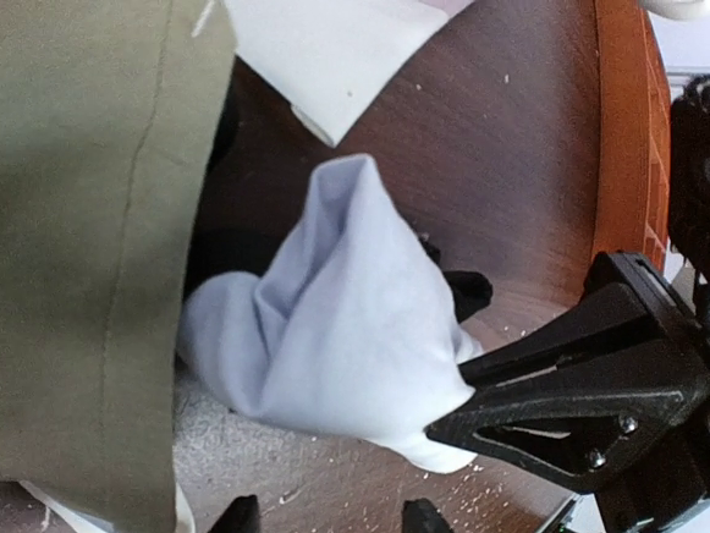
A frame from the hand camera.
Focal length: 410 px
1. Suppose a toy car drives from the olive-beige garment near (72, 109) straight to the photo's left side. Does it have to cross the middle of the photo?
no
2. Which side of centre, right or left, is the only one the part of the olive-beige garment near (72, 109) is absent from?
right
